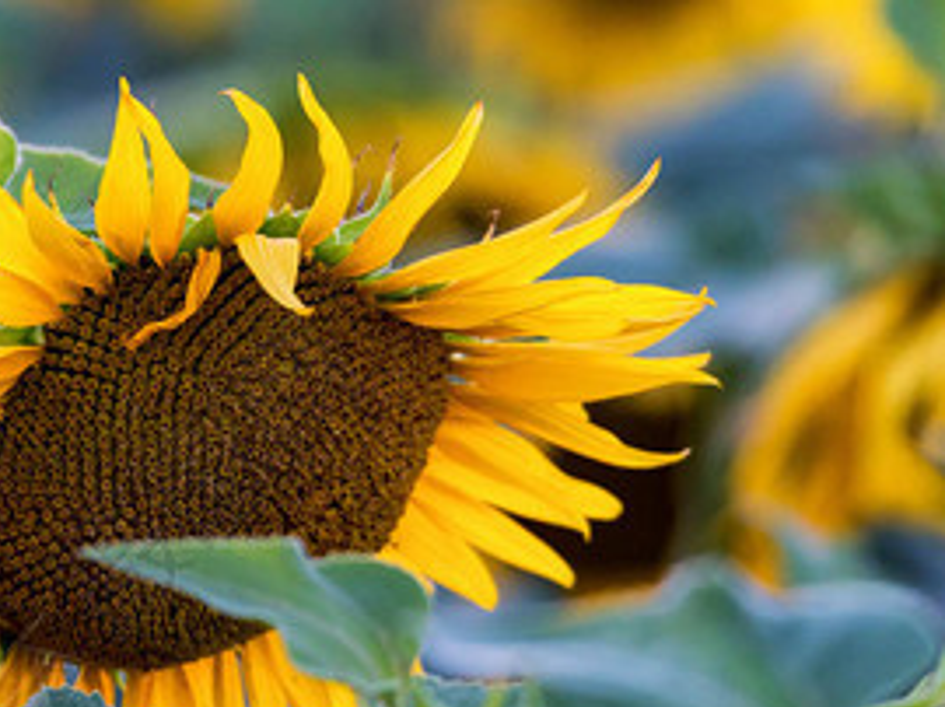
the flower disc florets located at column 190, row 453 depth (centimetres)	99.5
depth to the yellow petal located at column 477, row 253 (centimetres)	100.2
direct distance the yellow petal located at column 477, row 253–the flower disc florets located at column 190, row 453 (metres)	0.100
